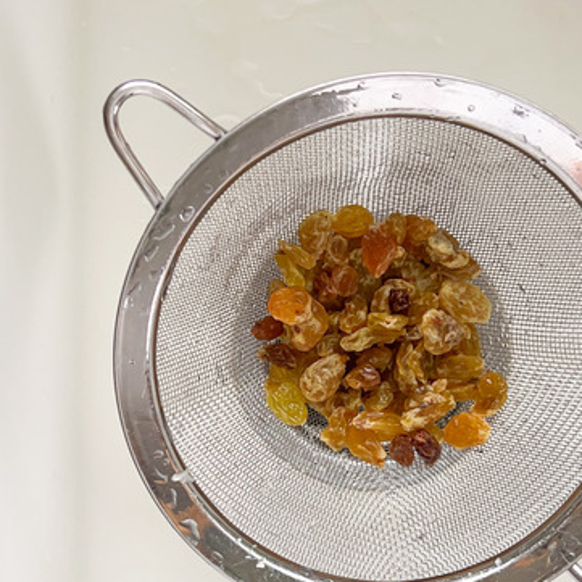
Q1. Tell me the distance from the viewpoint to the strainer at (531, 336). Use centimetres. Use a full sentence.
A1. Measured from the camera, the strainer at (531, 336) is 31.6 centimetres away.

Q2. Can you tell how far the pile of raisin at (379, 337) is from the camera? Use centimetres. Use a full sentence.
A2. The camera depth at the pile of raisin at (379, 337) is 29.5 centimetres.

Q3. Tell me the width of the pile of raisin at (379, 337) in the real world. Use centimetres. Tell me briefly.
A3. The pile of raisin at (379, 337) measures 6.9 centimetres across.

